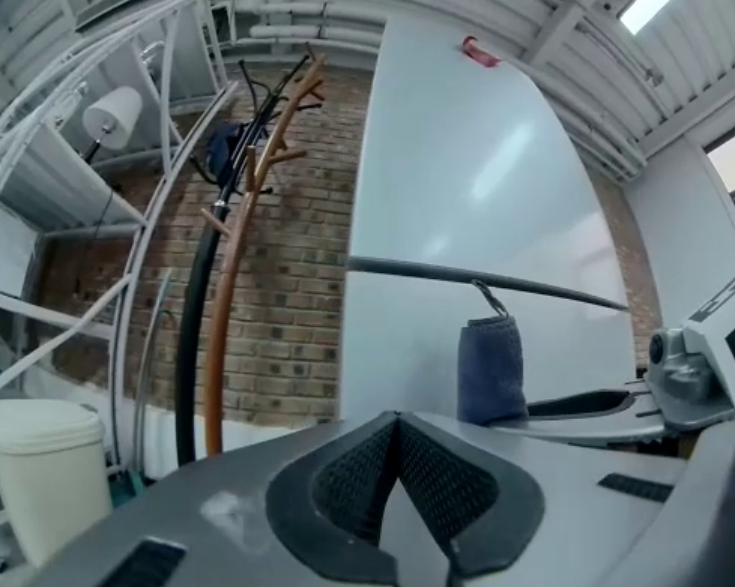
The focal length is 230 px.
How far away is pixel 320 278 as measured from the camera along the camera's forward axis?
0.834 metres

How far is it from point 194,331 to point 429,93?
0.691 m

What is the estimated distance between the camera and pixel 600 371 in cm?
20.7

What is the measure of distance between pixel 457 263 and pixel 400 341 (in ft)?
0.310

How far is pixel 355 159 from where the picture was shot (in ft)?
3.313

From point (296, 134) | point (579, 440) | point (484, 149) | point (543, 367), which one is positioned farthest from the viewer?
point (296, 134)

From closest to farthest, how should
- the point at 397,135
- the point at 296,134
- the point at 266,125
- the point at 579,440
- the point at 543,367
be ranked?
the point at 579,440
the point at 543,367
the point at 397,135
the point at 266,125
the point at 296,134

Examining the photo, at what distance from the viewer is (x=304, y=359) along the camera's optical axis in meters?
0.750

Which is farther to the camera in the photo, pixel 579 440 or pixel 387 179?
pixel 387 179

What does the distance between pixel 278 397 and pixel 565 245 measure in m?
0.844

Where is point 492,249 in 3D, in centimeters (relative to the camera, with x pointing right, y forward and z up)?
(13.2, 21.9, 4.8)

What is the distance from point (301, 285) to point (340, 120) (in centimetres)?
94.6

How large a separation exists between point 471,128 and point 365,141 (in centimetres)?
18.4

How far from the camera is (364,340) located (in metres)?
0.177

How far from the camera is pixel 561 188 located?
29.8cm

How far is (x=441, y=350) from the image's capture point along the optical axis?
18.2 cm

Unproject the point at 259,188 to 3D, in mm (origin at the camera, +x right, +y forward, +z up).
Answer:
(-238, 459, 229)

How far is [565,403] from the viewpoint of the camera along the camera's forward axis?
11.5 cm

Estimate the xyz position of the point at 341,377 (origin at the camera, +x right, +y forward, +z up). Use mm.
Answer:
(-20, 168, -64)

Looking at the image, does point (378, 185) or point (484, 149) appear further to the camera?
point (484, 149)

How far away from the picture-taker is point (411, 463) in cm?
8.2

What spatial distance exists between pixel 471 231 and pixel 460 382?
16.2cm
